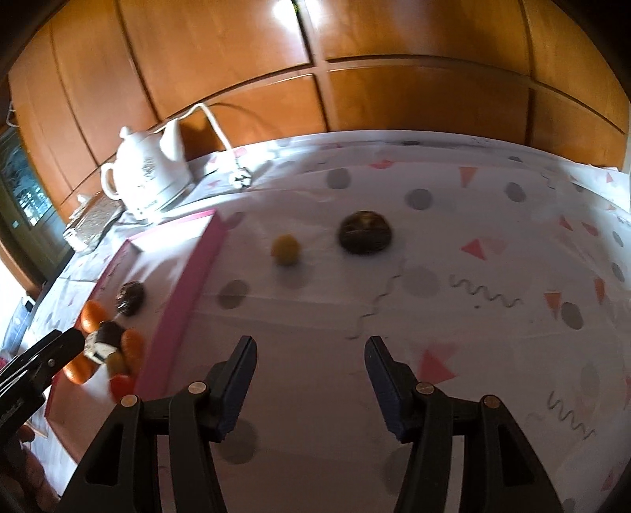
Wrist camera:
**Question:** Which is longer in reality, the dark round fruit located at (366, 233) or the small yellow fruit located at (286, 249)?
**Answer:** the dark round fruit

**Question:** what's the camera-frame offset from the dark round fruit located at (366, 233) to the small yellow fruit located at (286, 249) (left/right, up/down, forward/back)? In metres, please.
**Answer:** left by 0.07 metres / down by 0.01 metres / forward by 0.01 metres

